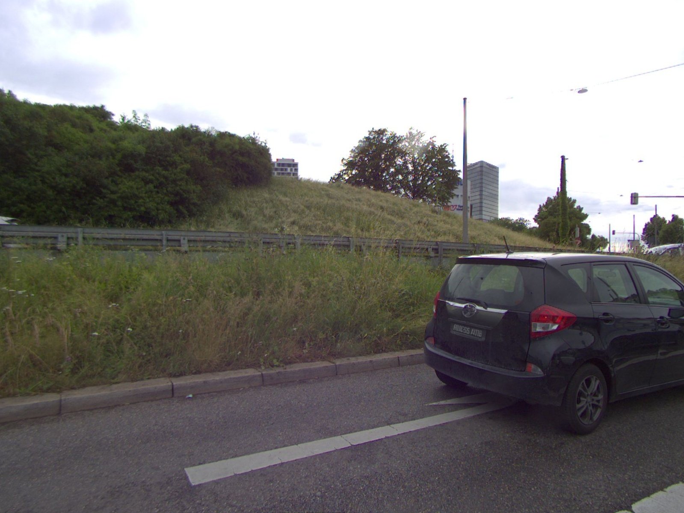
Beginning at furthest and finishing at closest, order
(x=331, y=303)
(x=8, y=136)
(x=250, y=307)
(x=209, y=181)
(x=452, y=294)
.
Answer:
(x=209, y=181)
(x=8, y=136)
(x=331, y=303)
(x=250, y=307)
(x=452, y=294)

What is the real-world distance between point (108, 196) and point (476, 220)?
35705mm

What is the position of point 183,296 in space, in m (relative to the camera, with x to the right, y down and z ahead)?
(-2.30, 0.56, 5.99)

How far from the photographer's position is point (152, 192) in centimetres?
2189

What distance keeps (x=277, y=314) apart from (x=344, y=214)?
2518cm

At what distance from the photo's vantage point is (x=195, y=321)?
5343 millimetres

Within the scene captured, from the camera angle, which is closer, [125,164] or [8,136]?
[8,136]

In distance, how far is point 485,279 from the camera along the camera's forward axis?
4.25 m

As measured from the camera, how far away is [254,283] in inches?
267

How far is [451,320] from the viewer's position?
439 centimetres

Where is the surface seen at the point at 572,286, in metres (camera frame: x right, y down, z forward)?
(2.09, 0.26, 3.96)

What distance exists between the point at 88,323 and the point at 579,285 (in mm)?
5384

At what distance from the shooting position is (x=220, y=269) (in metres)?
6.90

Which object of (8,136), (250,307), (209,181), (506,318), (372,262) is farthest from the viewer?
(209,181)

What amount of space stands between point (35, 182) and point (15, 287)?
1643 centimetres

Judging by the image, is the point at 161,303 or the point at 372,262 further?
the point at 372,262

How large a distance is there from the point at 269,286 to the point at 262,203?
22.4 metres

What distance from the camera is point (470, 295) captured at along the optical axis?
4.27 meters

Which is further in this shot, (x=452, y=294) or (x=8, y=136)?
(x=8, y=136)

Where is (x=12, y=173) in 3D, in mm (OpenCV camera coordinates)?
(-15100, -3649, 18477)

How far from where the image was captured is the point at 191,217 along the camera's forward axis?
78.7ft

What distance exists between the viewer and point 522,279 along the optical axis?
399 centimetres

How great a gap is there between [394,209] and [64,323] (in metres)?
34.1
